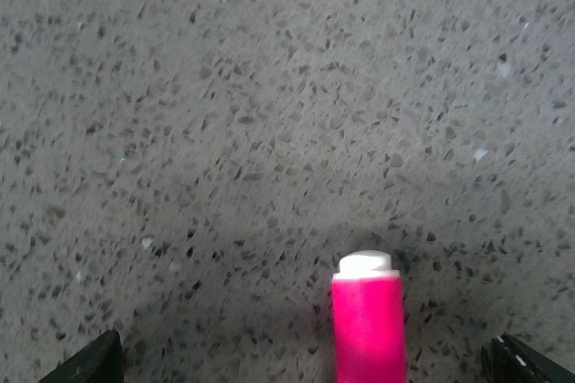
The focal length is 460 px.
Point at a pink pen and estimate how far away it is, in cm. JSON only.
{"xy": [372, 373], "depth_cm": 8.9}
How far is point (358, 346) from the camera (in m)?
0.090
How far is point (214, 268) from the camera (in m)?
0.106
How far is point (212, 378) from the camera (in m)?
0.105
